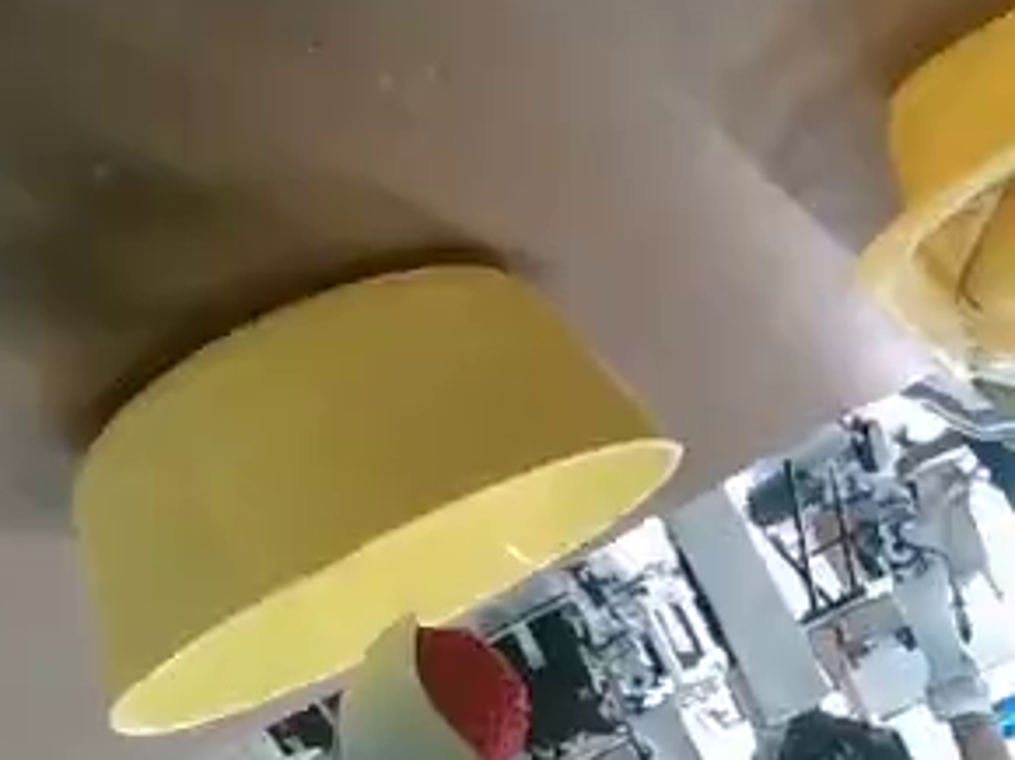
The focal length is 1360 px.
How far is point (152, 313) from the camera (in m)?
0.212
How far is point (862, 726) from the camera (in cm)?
216.0
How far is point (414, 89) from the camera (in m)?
0.186
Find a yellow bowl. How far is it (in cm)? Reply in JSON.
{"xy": [400, 443], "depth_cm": 21.3}
